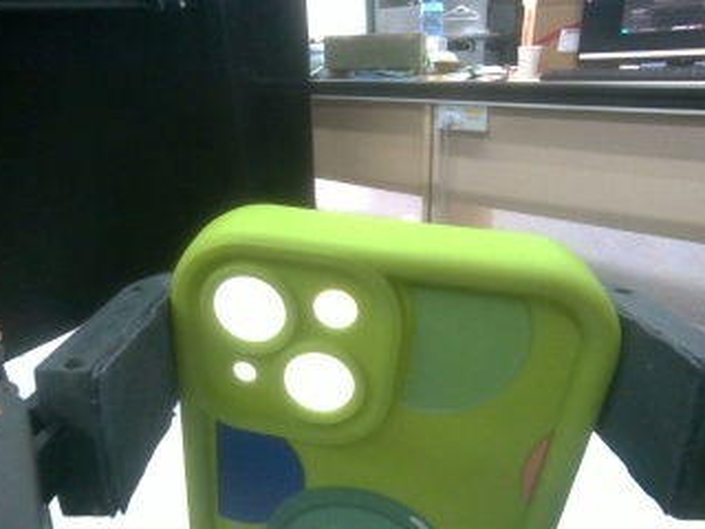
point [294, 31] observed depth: 131 centimeters
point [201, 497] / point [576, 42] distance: 194 centimeters
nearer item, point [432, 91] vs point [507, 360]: point [507, 360]
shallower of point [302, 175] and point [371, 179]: point [302, 175]
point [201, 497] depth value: 10 centimeters
